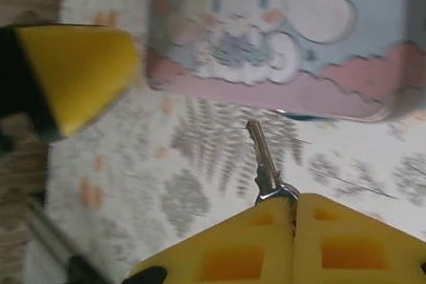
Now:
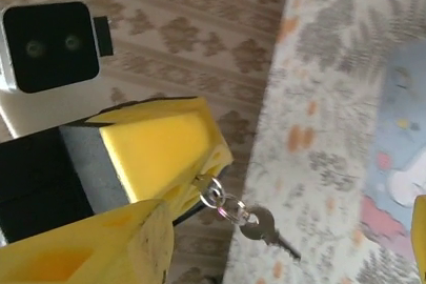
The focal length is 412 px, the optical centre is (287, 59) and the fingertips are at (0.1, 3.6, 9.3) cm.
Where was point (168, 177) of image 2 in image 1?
out of view
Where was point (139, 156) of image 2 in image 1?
out of view
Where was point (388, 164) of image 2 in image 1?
[165, 8]
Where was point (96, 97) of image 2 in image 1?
out of view
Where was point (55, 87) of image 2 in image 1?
out of view
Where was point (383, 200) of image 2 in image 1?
[163, 46]
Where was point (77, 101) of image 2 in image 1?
out of view
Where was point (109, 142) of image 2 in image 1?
out of view
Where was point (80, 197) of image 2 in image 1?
out of view
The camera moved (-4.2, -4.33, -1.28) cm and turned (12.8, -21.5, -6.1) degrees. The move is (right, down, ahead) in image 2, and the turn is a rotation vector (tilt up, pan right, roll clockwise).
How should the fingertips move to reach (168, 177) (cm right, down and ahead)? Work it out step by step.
In image 1: out of view, so can't triangulate
Depth: about 14.9 cm
Right of the camera = (x - centre x) * depth / focal length = (168 - 287) * 14.9 / 412 = -4.3 cm
Down from the camera = (y - centre y) * depth / focal length = (177 - 59) * 14.9 / 412 = 4.3 cm
From the fingertips = (right, down, depth) - fingertips = (-4.3, 4.3, 14.9) - (0.1, 3.6, 9.3) = (-4.4, 0.7, 5.6) cm
Is that point where the fingertips would close? no
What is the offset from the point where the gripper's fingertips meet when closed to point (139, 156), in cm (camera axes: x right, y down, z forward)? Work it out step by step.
In image 1: out of view, so can't triangulate
Depth: about 15.0 cm
Right of the camera = (x - centre x) * depth / focal length = (139 - 287) * 15.0 / 412 = -5.4 cm
Down from the camera = (y - centre y) * depth / focal length = (156 - 59) * 15.0 / 412 = 3.5 cm
From the fingertips = (right, down, depth) - fingertips = (-5.4, 3.5, 15.0) - (0.1, 3.6, 9.3) = (-5.5, -0.1, 5.7) cm
Is that point where the fingertips would close? no
